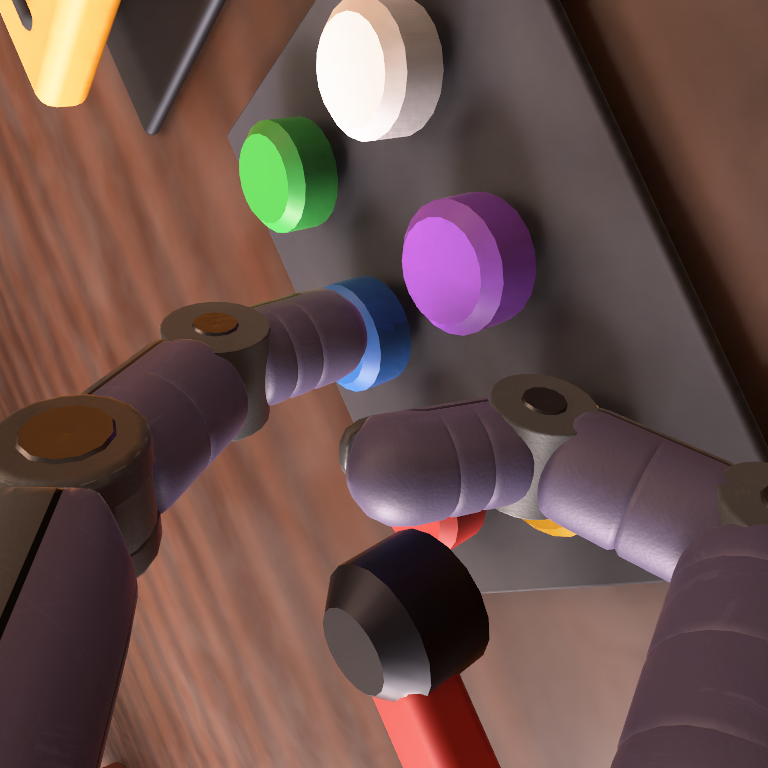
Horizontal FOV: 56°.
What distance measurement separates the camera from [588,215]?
0.14 meters

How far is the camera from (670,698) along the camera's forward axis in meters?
0.07

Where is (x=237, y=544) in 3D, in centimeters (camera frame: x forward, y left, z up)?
(34.2, 6.9, -7.6)

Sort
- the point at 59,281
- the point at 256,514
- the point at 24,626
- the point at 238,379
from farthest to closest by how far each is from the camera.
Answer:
the point at 59,281 → the point at 256,514 → the point at 238,379 → the point at 24,626

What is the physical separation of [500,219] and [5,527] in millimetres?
101

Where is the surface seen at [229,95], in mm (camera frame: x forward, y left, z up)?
(232, 50, 93)

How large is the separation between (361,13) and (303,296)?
0.190ft

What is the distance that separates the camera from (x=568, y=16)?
0.14 meters

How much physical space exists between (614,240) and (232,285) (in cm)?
16.8

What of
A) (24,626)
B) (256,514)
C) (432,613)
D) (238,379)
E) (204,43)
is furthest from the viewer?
(256,514)

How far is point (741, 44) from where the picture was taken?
0.12m

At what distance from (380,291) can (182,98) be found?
0.13 meters

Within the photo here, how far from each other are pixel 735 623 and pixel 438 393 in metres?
0.12

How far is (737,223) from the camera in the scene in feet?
0.41

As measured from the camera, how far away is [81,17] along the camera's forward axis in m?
0.21

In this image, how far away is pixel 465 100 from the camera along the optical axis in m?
0.15

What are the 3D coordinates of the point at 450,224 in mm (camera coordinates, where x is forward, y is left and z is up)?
(139, -13, 31)

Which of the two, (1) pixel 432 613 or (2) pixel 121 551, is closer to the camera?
(2) pixel 121 551

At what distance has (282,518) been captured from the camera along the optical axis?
0.30 meters

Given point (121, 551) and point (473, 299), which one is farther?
point (473, 299)

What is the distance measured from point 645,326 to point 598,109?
0.131 feet

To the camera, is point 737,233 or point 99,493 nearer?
point 99,493

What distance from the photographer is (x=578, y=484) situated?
98 mm
